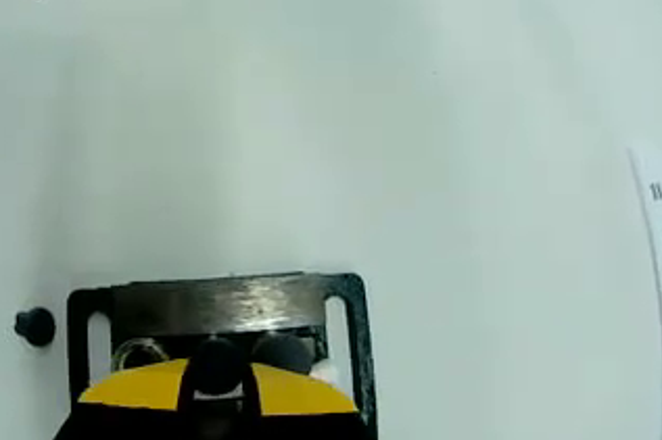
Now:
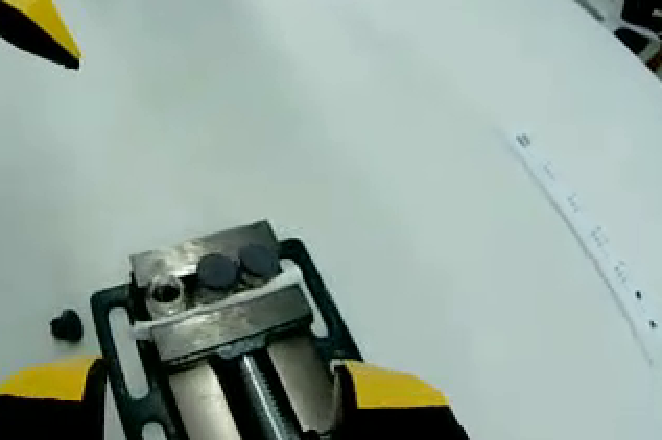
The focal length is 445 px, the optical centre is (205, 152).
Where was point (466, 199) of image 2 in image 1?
[578, 263]
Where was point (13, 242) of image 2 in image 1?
out of view
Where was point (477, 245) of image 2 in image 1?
[566, 331]
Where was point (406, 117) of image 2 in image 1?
[544, 121]
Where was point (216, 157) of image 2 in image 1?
[287, 120]
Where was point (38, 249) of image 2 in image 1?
[24, 208]
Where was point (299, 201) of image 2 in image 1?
[381, 216]
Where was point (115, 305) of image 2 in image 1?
[98, 311]
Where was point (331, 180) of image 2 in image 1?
[431, 194]
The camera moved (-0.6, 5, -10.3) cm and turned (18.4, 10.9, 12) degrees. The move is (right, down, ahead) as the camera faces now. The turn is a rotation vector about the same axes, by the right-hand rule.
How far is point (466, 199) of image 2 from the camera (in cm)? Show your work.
In image 1: (578, 263)
Lens distortion: too large to triangulate
Depth: about 31.6 cm
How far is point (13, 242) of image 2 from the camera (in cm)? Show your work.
In image 1: out of view, so can't triangulate
Depth: about 27.7 cm
